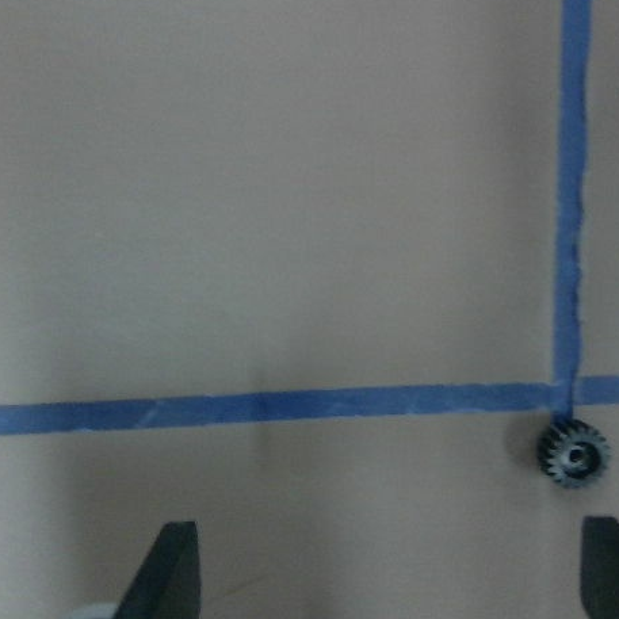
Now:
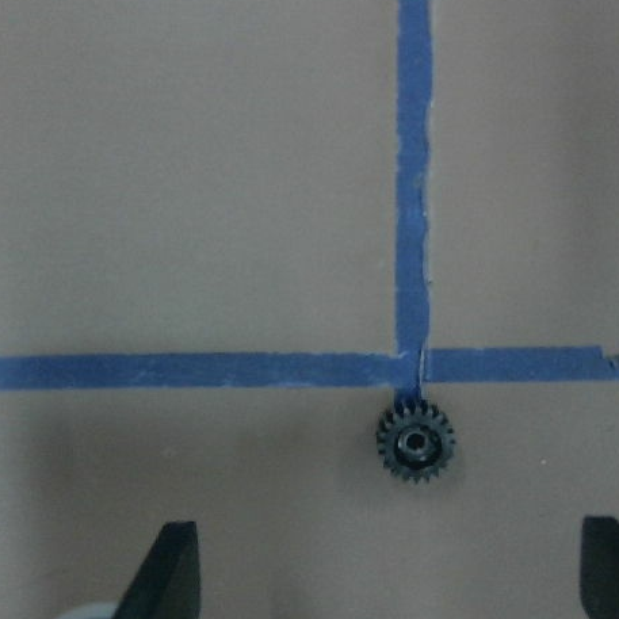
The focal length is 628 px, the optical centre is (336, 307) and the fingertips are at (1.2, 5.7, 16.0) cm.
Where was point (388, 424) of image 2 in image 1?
[555, 442]
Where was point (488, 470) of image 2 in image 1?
out of view
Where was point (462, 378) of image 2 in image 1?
[607, 401]
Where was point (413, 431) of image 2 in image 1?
[574, 446]
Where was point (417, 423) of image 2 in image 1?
[579, 440]
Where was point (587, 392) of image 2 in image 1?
out of view
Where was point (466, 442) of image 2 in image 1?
[614, 454]
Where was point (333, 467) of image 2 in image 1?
[503, 479]
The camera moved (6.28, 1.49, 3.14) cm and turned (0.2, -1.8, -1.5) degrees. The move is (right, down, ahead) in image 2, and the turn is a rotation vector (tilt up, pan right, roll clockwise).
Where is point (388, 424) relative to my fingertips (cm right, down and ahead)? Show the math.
In image 1: (555, 442)
Lens distortion: small
Without the rotation = (555, 442) rotated by (-0.2, 1.8, 1.5) degrees = (574, 452)
Disparity in x = 574 − 388 = 186 px
Pixels from centre = 574 − 336 = 238 px
Depth = (focal length × move right − pixels from centre × move ahead) ÷ disparity = (628 × 6.28 − 238 × 3.14) ÷ 186 = (3943.84 − 747.32) ÷ 186 = 3196.52 ÷ 186 = 17.2 cm
Right of the camera = (x − centre x) × depth ÷ focal length = (388 − 336) × 17.2 ÷ 628 = 1.4 cm
Down from the camera = (y − centre y) × depth ÷ focal length = (424 − 307) × 17.2 ÷ 628 = 3.2 cm
From the fingertips = (right, down, depth) − fingertips = (1.4, 3.2, 17.2) − (1.2, 5.7, 16.0) = (0.2, -2.5, 1.2) cm
Between the fingers? no
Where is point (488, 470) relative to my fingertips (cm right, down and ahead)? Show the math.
In image 1: out of view, so can't triangulate
Depth ≈ 18.5 cm
Right of the camera = (x − centre x) × depth ÷ focal length = (488 − 336) × 18.5 ÷ 628 = 4.5 cm
Down from the camera = (y − centre y) × depth ÷ focal length = (470 − 307) × 18.5 ÷ 628 = 4.8 cm
From the fingertips = (right, down, depth) − fingertips = (4.5, 4.8, 18.5) − (1.2, 5.7, 16.0) = (3.3, -0.9, 2.5) cm
Between the fingers? no
